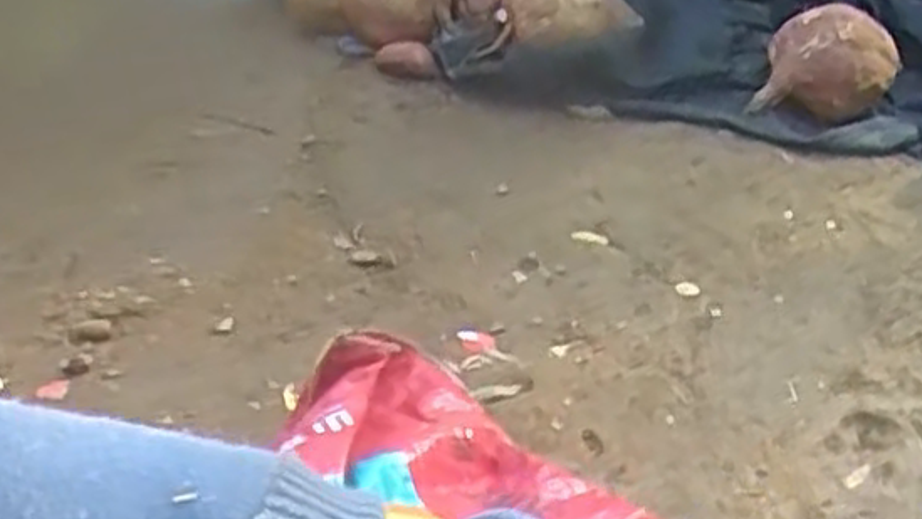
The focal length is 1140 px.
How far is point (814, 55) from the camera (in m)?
1.457
